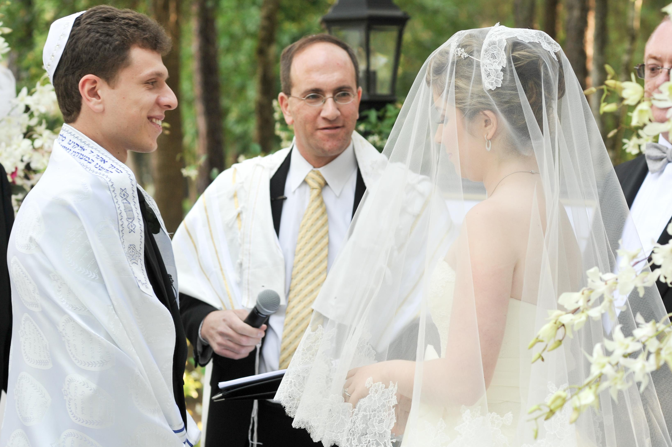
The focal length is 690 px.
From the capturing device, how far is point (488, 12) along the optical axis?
21.9m

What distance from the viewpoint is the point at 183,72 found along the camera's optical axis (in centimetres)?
1956

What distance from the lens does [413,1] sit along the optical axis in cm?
1598

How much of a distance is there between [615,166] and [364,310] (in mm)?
2591

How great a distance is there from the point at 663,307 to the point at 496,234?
0.61 meters

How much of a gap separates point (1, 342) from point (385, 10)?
3177 millimetres

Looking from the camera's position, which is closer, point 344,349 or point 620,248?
point 620,248

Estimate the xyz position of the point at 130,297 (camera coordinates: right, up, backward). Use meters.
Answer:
(-0.60, -0.21, -1.99)

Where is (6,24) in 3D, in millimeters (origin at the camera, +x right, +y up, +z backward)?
(-4159, 2510, -8699)

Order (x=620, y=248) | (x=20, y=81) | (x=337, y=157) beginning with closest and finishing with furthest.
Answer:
(x=620, y=248) → (x=337, y=157) → (x=20, y=81)

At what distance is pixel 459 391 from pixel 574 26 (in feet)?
25.1

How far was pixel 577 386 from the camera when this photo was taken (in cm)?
138

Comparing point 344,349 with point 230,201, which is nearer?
point 344,349

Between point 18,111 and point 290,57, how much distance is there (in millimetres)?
1643

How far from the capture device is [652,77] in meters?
3.13

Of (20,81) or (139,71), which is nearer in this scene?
(139,71)

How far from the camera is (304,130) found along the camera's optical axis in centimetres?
326

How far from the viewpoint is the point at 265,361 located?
304cm

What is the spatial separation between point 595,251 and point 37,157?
2.92 m

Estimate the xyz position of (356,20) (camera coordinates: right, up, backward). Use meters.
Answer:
(0.14, 1.37, -4.72)

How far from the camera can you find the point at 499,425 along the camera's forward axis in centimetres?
197

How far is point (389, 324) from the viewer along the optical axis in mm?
2170

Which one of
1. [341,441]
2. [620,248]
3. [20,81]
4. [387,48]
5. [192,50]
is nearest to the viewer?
[620,248]
